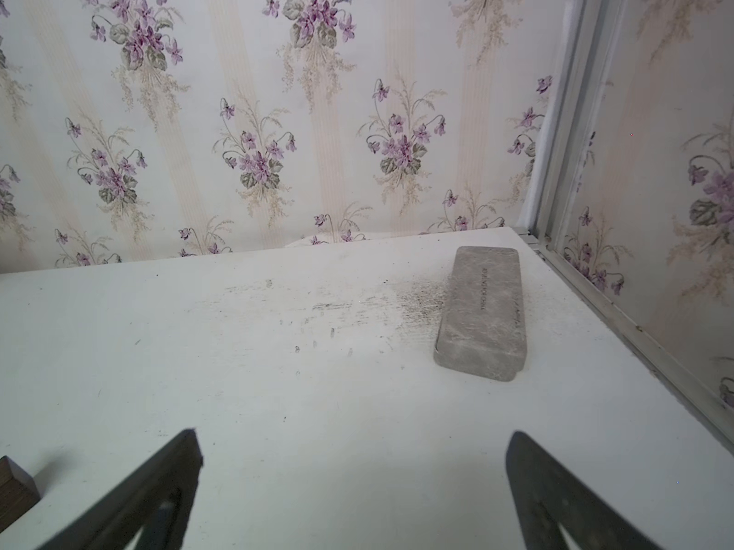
Input: From the camera's viewpoint, is pixel 376,304 closer in than pixel 497,524?
Output: no
Input: From this vantage point, how far off is pixel 471,442?
Output: Pixel 471,442 is at a depth of 22.7 centimeters.
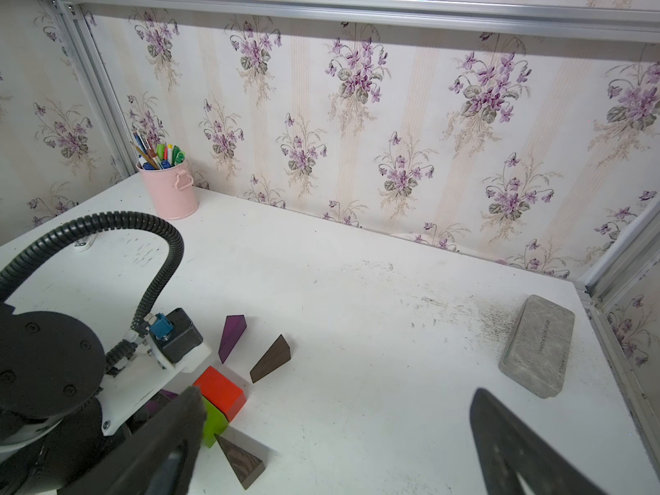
Input: From the camera's viewpoint, is pixel 472,185 closer in than pixel 385,336?
Output: no
Input: From this vantage point, how far off is pixel 439,47?
Output: Pixel 439,47 is at a depth of 46.1 centimeters.
